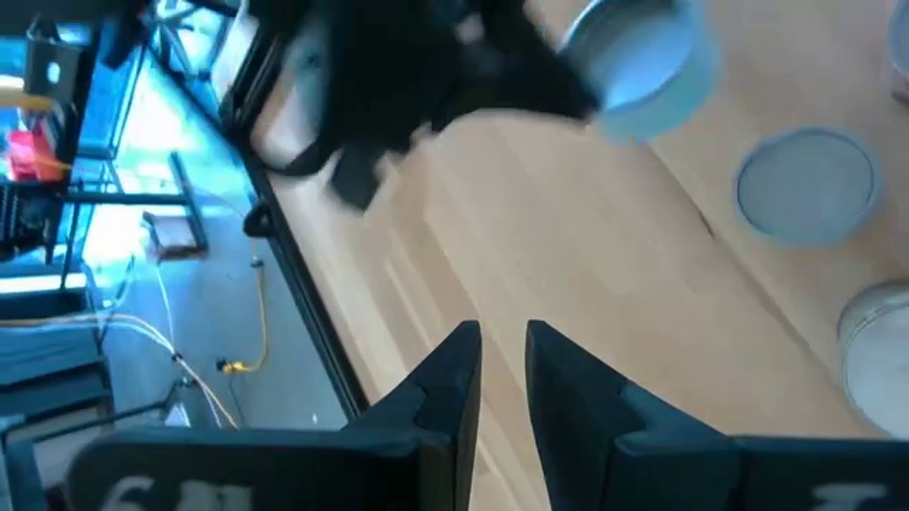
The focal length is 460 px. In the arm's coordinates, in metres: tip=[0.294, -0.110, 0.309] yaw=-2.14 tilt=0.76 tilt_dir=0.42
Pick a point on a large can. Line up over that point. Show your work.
Large can: at (875, 312)
Spot straight below the gripper: (727, 296)
Offset right in the picture ≈ 0.078 m
Offset up in the picture ≈ -0.001 m
Picture right, in the arm's axes = (cos(yaw), sin(yaw)) = (cos(-2.14), sin(-2.14)) = (-0.539, -0.842)
Picture up, in the arm's axes = (-sin(yaw), cos(yaw)) = (0.842, -0.539)
Move = offset right * picture right + offset up * picture up = 0.078 * (-0.539, -0.842) + (-0.001) * (0.842, -0.539) = (-0.043, -0.065) m
New position = tip + move = (0.294, -0.110) + (-0.043, -0.065) = (0.251, -0.175) m
Distance to move = sqrt((-0.043)^2 + (-0.065)^2) = 0.078 m
Lined up before the move (within 0.02 m)? 0.078 >= 0.02, so no
